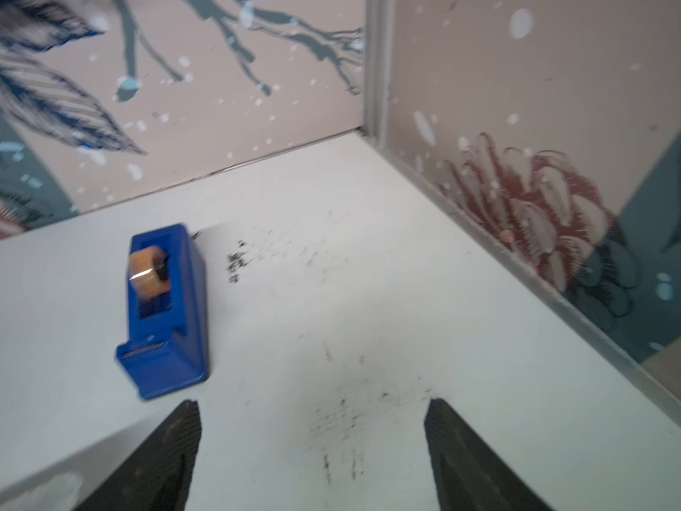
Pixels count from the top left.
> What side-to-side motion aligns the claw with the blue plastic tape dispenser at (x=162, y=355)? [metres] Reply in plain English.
0.123 m left, approximately.
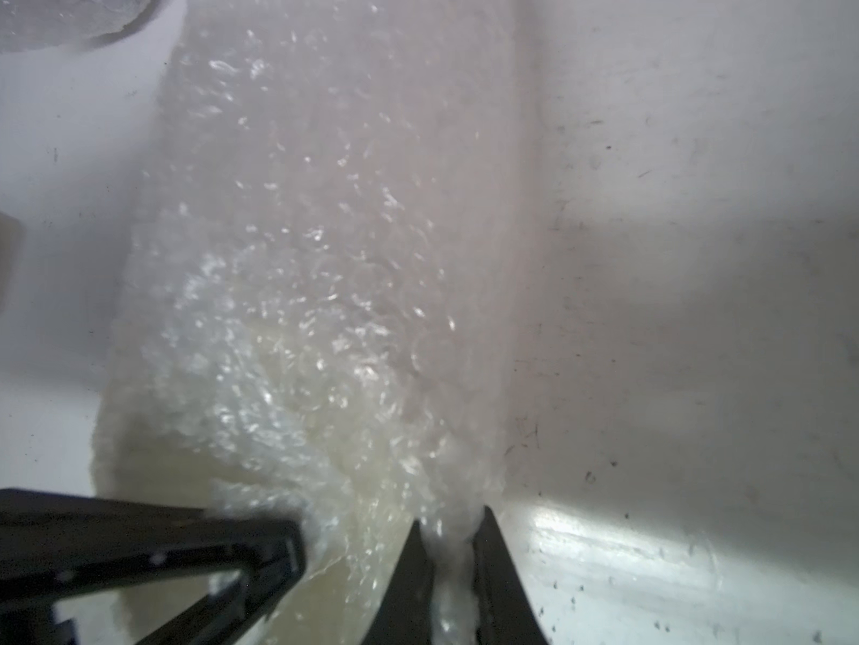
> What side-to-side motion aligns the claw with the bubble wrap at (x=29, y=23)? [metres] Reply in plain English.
0.208 m left, approximately.
